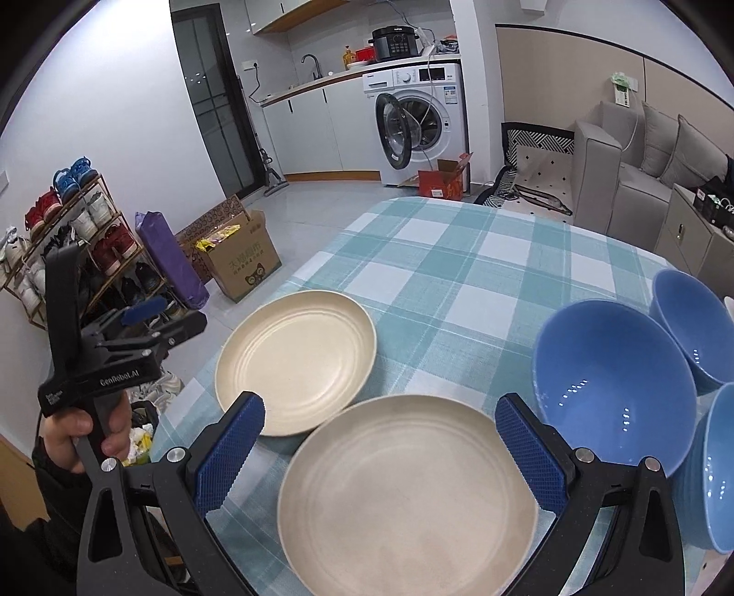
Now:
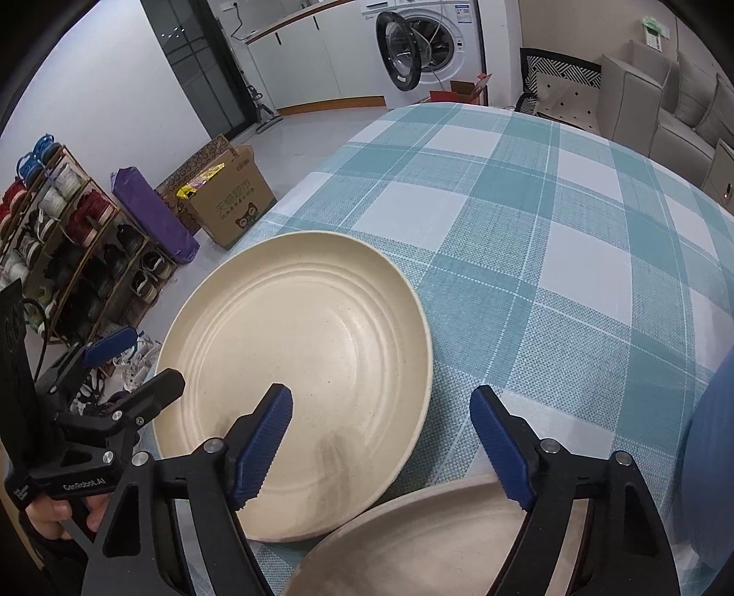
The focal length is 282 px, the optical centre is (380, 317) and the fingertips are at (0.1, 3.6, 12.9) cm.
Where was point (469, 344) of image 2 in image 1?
[400, 348]
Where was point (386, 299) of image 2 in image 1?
[358, 325]
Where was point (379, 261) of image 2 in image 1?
[356, 307]
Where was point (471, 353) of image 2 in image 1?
[400, 352]
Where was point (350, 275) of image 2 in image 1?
[341, 314]
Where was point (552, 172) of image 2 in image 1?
[475, 251]
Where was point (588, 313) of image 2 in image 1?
[475, 333]
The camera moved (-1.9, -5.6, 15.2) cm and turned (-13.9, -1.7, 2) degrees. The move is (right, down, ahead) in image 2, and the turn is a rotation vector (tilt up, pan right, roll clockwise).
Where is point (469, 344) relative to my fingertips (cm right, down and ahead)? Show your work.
Same point in image 1: (400, 348)
Lens distortion: small
Corrected for the turn = (400, 348) rotated by (13.9, 1.7, -2) degrees = (408, 278)
Parallax in y = 278 - 344 = -66 px
Pixels from centre = 278 - 317 = -39 px
Depth = (focal length · move down - pixels from centre · move ahead) / parallax = (282 · (-5.6) - (-39) · 15.2) / (-66) = (-1579.2 - (-592.8)) / (-66) = -986.4 / (-66) = 14.9 cm
Right of the camera ≈ 4.9 cm
Down from the camera ≈ 1.5 cm
Offset = (right, down, depth) - fingertips = (4.9, 1.5, 14.9) - (0.1, 3.6, 12.9) = (4.8, -2.1, 2.0) cm
Between the fingers? no
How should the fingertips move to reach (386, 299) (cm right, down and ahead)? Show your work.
Same point in image 1: (358, 325)
Lens distortion: small
Corrected for the turn = (358, 325) rotated by (13.9, 1.7, -2) degrees = (365, 256)
Parallax in y = 256 - 299 = -43 px
Pixels from centre = 256 - 317 = -61 px
Depth = (focal length · move down - pixels from centre · move ahead) / parallax = (282 · (-5.6) - (-61) · 15.2) / (-43) = (-1579.2 - (-927.2)) / (-43) = -652 / (-43) = 15.2 cm
Right of the camera = (x - centre x) · depth / focal length = (386 - 380) · 15.2 / 282 = 0.3 cm
Down from the camera = (y - centre y) · depth / focal length = (299 - 317) · 15.2 / 282 = -1.0 cm
Offset = (right, down, depth) - fingertips = (0.3, -1.0, 15.2) - (0.1, 3.6, 12.9) = (0.2, -4.6, 2.3) cm
Between the fingers? no
